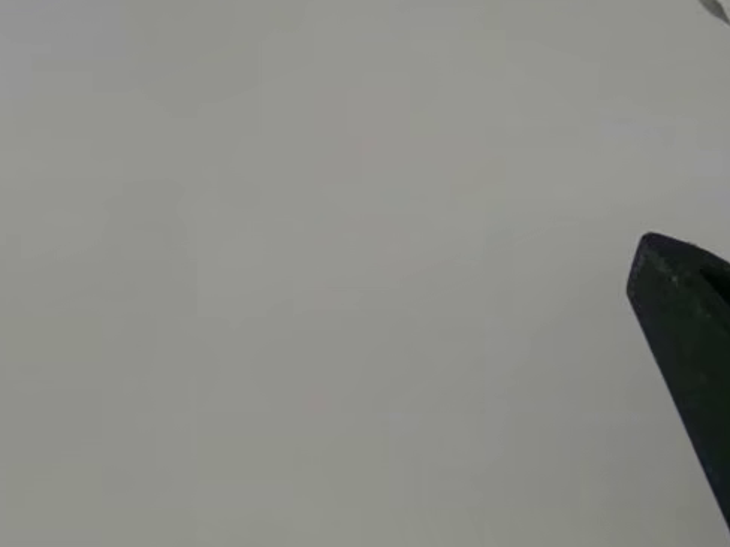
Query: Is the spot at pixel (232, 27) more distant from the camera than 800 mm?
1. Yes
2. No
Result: 2. No
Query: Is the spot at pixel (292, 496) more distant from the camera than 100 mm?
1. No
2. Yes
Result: 2. Yes
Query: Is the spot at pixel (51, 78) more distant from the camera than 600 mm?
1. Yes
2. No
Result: 2. No
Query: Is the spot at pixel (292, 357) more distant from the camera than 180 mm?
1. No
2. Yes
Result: 2. Yes
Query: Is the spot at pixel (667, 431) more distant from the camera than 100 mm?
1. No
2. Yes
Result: 2. Yes
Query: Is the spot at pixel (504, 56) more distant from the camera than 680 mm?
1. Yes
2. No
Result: 2. No
